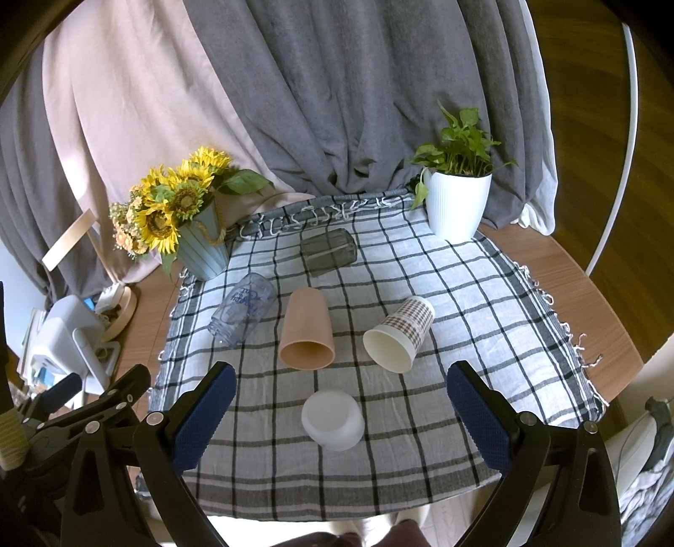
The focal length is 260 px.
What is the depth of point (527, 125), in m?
0.343
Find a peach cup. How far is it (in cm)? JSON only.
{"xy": [306, 330], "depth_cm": 32.1}
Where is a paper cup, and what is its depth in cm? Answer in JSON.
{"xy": [400, 335], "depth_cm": 29.6}
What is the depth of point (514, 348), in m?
0.314
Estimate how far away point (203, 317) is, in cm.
45.5
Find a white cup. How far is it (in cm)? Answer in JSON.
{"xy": [333, 420], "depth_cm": 24.1}
